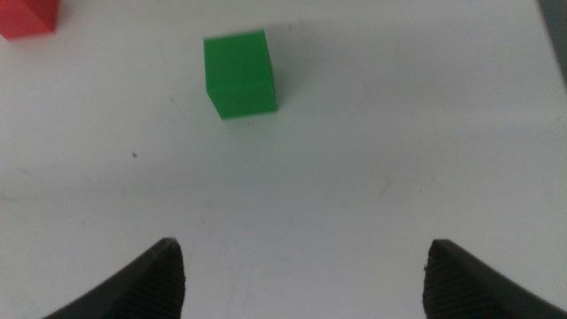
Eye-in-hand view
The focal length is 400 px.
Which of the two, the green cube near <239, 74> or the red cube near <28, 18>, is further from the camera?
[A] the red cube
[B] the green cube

A

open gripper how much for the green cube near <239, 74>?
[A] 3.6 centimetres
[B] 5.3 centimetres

B

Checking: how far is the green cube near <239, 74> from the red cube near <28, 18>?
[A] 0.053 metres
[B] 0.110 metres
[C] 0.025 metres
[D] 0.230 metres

D

